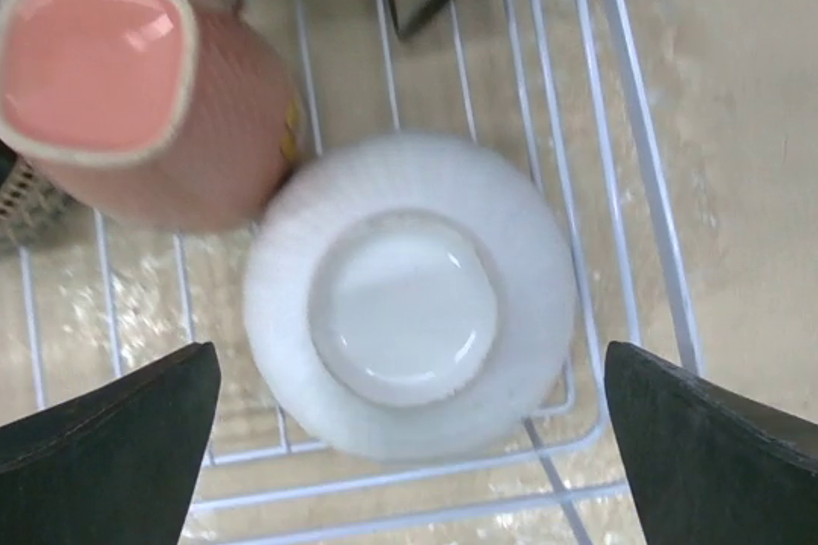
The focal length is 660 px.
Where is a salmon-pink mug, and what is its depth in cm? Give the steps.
Position in the image: (137, 91)
Opposite edges: (3, 140), (253, 31)
Size in pixels = √((253 - 3)² + (140 - 31)²) = 273 px
Actual size ≈ 6.8 cm
Distance = focal length × actual size / size in pixels = 660 × 6.8 / 273 = 16.4 cm
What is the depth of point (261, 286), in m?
0.210
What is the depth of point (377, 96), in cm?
28.4
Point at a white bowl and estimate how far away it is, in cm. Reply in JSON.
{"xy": [409, 289], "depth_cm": 19.1}
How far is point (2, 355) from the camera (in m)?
0.276
